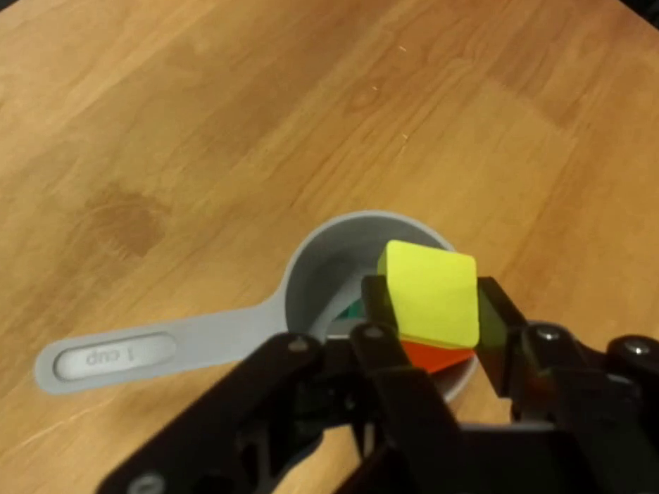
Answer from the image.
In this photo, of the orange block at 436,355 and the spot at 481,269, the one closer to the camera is the orange block at 436,355.
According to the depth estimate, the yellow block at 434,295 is 161 millimetres from the camera.
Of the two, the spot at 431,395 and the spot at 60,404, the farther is the spot at 60,404.
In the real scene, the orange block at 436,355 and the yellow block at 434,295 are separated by 21 millimetres, point to point.
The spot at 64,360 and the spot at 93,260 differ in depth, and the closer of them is the spot at 64,360.
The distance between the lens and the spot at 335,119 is 306 millimetres.
